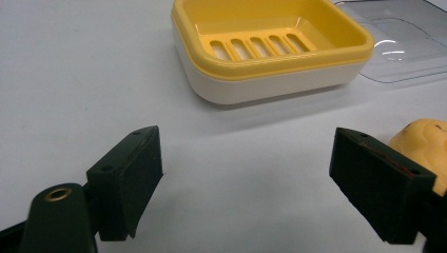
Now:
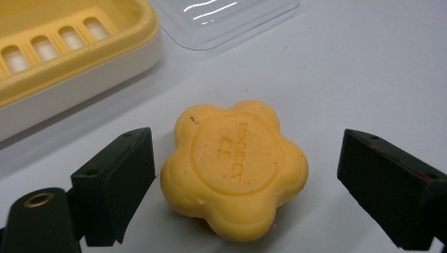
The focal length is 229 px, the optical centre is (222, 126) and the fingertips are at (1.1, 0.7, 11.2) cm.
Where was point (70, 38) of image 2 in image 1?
[275, 45]
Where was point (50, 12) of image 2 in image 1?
[266, 22]
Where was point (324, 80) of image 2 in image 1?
out of view
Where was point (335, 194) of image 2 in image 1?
out of view
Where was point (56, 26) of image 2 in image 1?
[267, 34]
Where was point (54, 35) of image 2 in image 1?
[266, 39]
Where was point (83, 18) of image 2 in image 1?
[286, 33]
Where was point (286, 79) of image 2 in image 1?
out of view
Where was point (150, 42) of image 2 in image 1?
[361, 62]
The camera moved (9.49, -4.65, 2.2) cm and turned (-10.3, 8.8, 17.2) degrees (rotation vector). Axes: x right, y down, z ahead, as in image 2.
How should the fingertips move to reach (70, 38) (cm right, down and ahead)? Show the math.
Match in image 1: (275, 45)
Lens distortion: small
With the camera's turn undone = (275, 45) rotated by (10.3, -8.8, -17.2) degrees = (208, -11)
Parallax in x = 208 − 70 = 138 px
Pixels from centre = 208 − 222 = -14 px
Depth = (focal length × move right − pixels from centre × move ahead) / parallax = (229 × 9.49 − (-14) × 2.2) / 138 = (2173.21 − (-30.8)) / 138 = 2204.01 / 138 = 16.0 cm
Right of the camera ≈ -10.8 cm
Down from the camera ≈ -6.2 cm
Offset = (right, down, depth) − fingertips = (-10.8, -6.2, 16.0) − (1.1, 0.7, 11.2) = (-11.9, -6.9, 4.8) cm
Between the fingers? no
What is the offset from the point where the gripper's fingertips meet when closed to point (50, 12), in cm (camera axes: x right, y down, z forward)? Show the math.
Match in image 1: (266, 22)
Lens distortion: small
With the camera's turn undone = (266, 22) rotated by (10.3, -8.8, -17.2) degrees = (191, -35)
Parallax in x = 191 − 50 = 141 px
Pixels from centre = 191 − 222 = -31 px
Depth = (focal length × move right − pixels from centre × move ahead) / parallax = (229 × 9.49 − (-31) × 2.2) / 141 = (2173.21 − (-68.2)) / 141 = 2241.41 / 141 = 15.9 cm
Right of the camera ≈ -12.1 cm
Down from the camera ≈ -8.0 cm
Offset = (right, down, depth) − fingertips = (-12.1, -8.0, 15.9) − (1.1, 0.7, 11.2) = (-13.2, -8.7, 4.7) cm
Between the fingers? no
